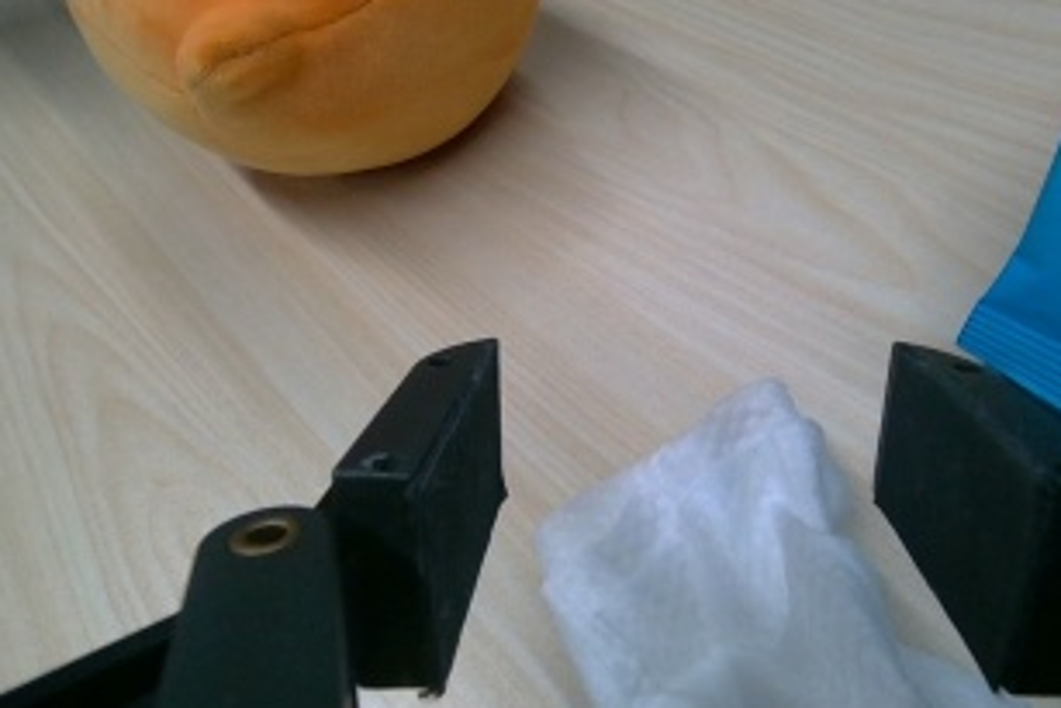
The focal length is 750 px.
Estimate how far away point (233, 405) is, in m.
0.200
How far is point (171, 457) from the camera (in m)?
0.193
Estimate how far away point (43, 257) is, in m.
0.249
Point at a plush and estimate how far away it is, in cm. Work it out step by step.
Position in the image: (316, 43)
Edge pixels: (91, 50), (520, 50)
Apparent span = 520 - 91 = 429 px
True span ≈ 11.5 cm
Depth = focal length · true span / apparent span = 750 · 11.5 / 429 = 20.1 cm
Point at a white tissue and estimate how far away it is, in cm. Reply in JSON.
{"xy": [737, 651], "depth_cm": 12.7}
